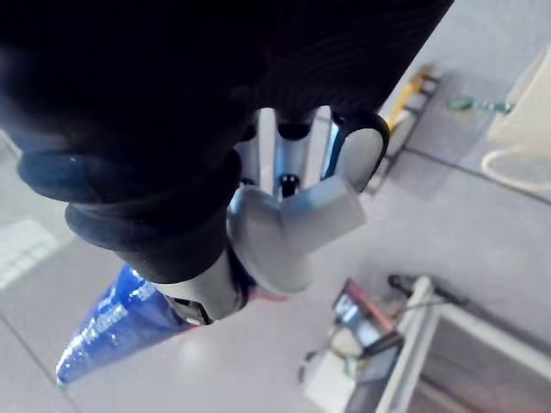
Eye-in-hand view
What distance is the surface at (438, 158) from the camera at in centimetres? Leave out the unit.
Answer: 65.5
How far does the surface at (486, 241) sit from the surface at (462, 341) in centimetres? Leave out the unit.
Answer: 58.1
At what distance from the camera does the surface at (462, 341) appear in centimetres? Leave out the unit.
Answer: 105.0
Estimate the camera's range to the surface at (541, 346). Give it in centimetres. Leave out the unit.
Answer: 77.7
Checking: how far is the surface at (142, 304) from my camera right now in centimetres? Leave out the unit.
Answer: 12.5
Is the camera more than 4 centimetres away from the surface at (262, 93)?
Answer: Yes.
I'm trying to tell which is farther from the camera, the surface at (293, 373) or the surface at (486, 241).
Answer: surface at (293, 373)
